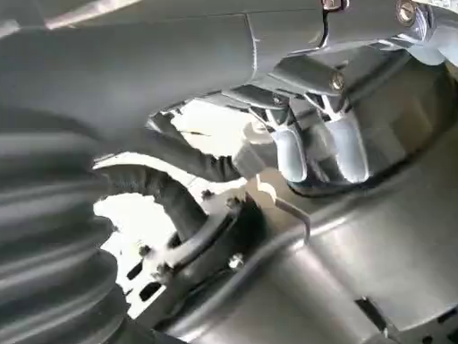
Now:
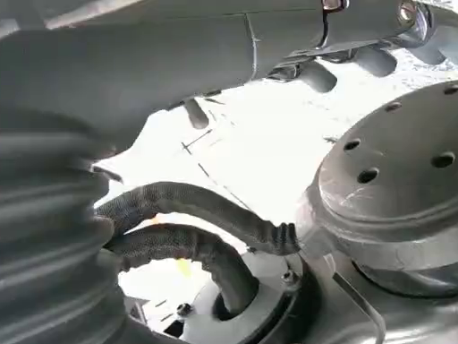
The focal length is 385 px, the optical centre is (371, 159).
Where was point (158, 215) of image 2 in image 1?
[111, 153]
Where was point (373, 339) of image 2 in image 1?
[303, 238]
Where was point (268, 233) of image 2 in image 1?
[208, 162]
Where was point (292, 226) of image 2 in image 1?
[229, 157]
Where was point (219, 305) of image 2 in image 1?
[174, 240]
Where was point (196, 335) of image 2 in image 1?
[153, 261]
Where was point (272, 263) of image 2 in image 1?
[220, 198]
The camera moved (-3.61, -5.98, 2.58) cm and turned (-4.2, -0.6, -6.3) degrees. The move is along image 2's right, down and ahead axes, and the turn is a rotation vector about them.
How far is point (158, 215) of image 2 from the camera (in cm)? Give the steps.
Match in image 1: (111, 153)
Lens distortion: small
Without the rotation = (111, 153) rotated by (4.2, 0.6, 6.3) degrees = (119, 97)
Disparity in y = 97 - 215 = -118 px
Pixels from centre = 97 - 159 = -62 px
Depth = (focal length · move down - pixels from centre · move ahead) / disparity = (385 · (-5.98) - (-62) · 2.58) / (-118) = (-2302.3 - (-159.96)) / (-118) = -2142.34 / (-118) = 18.2 cm
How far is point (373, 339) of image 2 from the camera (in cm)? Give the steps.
Match in image 1: (303, 238)
Lens distortion: small
Without the rotation = (303, 238) rotated by (4.2, 0.6, 6.3) degrees = (301, 201)
Disparity in y = 201 - 339 = -138 px
Pixels from centre = 201 - 159 = 42 px
Depth = (focal length · move down - pixels from centre · move ahead) / disparity = (385 · (-5.98) - 42 · 2.58) / (-138) = (-2302.3 - 108.36) / (-138) = -2410.66 / (-138) = 17.5 cm
